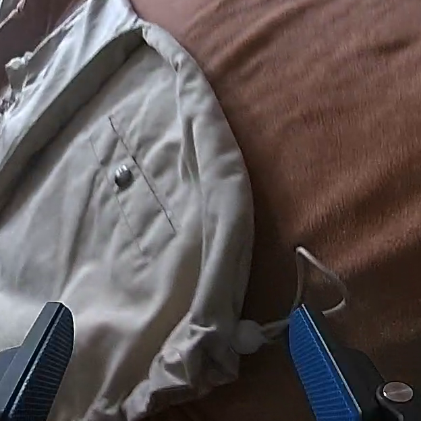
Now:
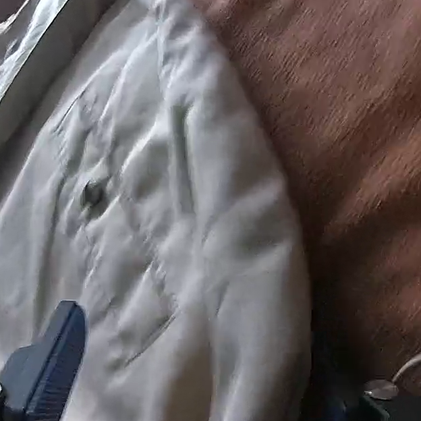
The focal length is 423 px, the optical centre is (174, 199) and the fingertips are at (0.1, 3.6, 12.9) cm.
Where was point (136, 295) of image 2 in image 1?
[152, 228]
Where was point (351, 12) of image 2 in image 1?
[285, 74]
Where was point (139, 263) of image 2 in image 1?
[160, 214]
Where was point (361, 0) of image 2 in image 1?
[291, 66]
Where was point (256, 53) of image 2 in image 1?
[232, 95]
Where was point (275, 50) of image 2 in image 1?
[242, 93]
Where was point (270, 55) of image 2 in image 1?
[239, 96]
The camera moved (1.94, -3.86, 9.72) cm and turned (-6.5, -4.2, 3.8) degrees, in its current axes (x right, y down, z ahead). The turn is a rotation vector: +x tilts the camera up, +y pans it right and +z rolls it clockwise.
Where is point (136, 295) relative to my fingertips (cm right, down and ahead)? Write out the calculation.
In image 1: (152, 228)
Lens distortion: small
Without the rotation = (152, 228) rotated by (6.5, 4.2, -3.8) degrees = (183, 180)
Disparity in y = 180 − 295 = -115 px
Pixels from centre = 180 − 199 = -19 px
Depth = (focal length × move down − pixels from centre × move ahead) ÷ disparity = (423 × (-3.86) − (-19) × 9.72) ÷ (-115) = (-1632.78 − (-184.68)) ÷ (-115) = -1448.1 ÷ (-115) = 12.6 cm
Right of the camera = (x − centre x) × depth ÷ focal length = (136 − 174) × 12.6 ÷ 423 = -1.1 cm
Down from the camera = (y − centre y) × depth ÷ focal length = (295 − 199) × 12.6 ÷ 423 = 2.9 cm
Offset = (right, down, depth) − fingertips = (-1.1, 2.9, 12.6) − (0.1, 3.6, 12.9) = (-1.2, -0.7, -0.3) cm
Would the fingertips close on that exact spot? yes
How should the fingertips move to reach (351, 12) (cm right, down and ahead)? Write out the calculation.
In image 1: (285, 74)
Lens distortion: too large to triangulate
Depth by eye ≈ 11.2 cm
Right of the camera ≈ 5.4 cm
Down from the camera ≈ -5.7 cm
Offset = (right, down, depth) − fingertips = (5.4, -5.7, 11.2) − (0.1, 3.6, 12.9) = (5.3, -9.3, -1.7) cm
Would the fingertips close on that exact spot? no
